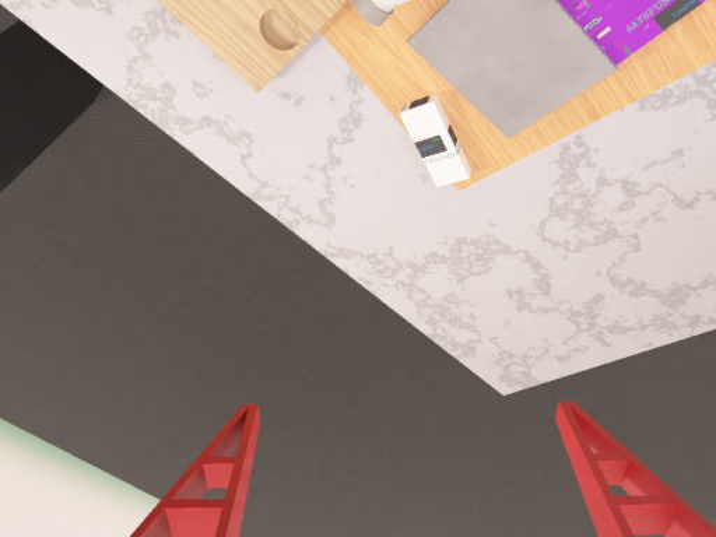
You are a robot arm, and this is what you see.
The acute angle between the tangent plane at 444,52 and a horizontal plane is 8 deg.
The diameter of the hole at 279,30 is 1.4 in.
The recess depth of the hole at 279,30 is 0.4 in.
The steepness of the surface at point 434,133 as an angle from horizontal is 0 deg.
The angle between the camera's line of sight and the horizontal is 41 deg.
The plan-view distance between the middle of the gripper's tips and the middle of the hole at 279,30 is 7.9 in.
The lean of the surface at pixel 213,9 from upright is 90 deg.
